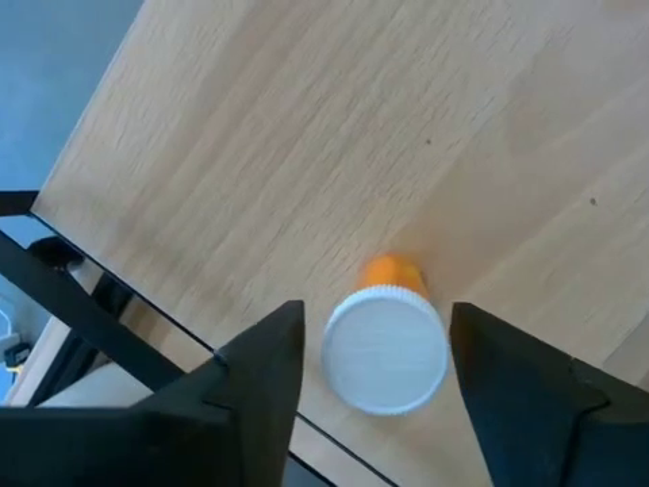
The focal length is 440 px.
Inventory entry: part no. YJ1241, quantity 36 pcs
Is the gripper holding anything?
Its fingers are on either side of a white-capped orange container, but it isn't clear whether they are gripping it.

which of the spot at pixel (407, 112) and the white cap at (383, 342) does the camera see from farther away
The spot at pixel (407, 112).

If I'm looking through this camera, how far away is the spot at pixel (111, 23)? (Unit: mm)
Approximately 1180 millimeters.

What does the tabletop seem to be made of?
It seems to be made of light wood or a wood-look material.

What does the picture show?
A small orange container with a round white cap sits between two black gripper fingers over a light wood-grained surface.

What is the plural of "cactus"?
The plural can be "cacti" or "cactuses".

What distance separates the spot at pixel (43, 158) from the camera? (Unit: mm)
Approximately 1270 millimeters.

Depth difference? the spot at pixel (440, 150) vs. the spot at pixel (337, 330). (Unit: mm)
Approximately 52 millimeters.

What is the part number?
YJ1241

